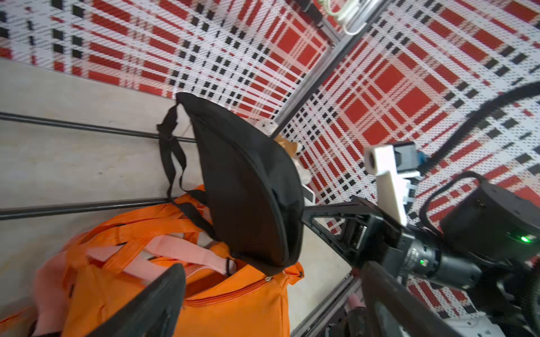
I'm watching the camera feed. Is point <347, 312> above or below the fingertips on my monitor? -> Below.
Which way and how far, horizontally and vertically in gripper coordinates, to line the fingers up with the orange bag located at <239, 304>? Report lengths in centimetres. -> Left 5.7 cm, then down 25.4 cm.
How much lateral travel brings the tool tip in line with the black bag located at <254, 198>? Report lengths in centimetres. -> Left 2.2 cm.
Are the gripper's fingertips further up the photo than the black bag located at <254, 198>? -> No.
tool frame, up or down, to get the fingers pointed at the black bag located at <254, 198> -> Down.
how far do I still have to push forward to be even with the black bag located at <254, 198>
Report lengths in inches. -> 4.8 in.
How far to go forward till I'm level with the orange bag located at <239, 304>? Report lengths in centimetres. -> 12.6 cm.
